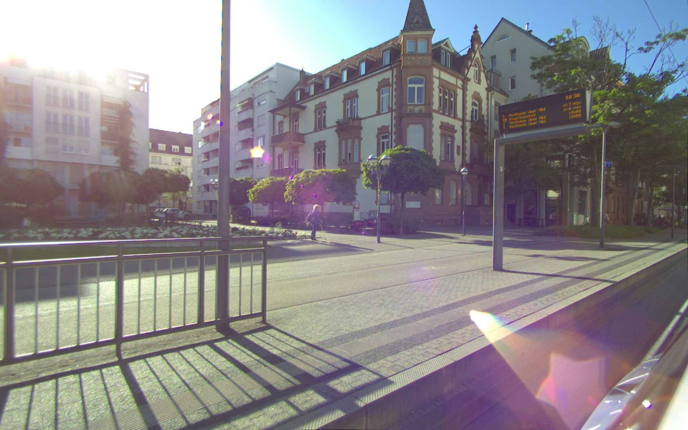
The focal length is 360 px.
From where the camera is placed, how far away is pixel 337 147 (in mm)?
36184

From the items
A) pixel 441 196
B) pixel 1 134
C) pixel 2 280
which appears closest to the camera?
pixel 2 280

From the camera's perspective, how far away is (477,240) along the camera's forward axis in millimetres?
17166

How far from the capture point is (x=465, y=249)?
41.9 feet

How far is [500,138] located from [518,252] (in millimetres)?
5043

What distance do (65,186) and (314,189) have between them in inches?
1353

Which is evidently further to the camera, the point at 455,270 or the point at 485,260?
the point at 485,260

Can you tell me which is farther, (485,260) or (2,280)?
(485,260)

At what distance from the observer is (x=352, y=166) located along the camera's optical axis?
33.5 meters

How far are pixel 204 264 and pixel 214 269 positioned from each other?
2.98 ft

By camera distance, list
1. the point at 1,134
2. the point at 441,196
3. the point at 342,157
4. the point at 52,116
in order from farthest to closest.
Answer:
1. the point at 52,116
2. the point at 1,134
3. the point at 342,157
4. the point at 441,196

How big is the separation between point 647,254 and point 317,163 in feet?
104

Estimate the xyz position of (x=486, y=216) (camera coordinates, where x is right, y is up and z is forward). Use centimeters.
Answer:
(1328, -51, 3213)

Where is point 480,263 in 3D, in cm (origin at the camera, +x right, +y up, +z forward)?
(344, -123, 867)

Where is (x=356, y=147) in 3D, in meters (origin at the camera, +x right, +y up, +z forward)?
(1.85, 6.61, 38.28)

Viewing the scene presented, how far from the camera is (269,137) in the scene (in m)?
47.0

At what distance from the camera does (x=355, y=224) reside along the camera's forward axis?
78.4 feet

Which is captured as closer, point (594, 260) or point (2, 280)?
point (2, 280)

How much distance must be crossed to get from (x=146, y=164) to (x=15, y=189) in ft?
194

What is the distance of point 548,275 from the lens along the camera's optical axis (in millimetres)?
6688

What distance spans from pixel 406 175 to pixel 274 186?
16.4 meters

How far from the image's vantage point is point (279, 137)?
40.8m

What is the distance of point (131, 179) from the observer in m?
27.7
